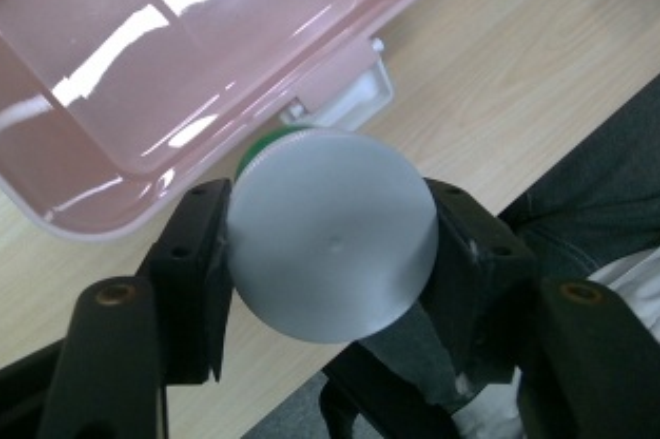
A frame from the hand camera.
What's the grasp width for the round tin at pixel [327, 250]? Tell me briefly. roughly 1.6 inches
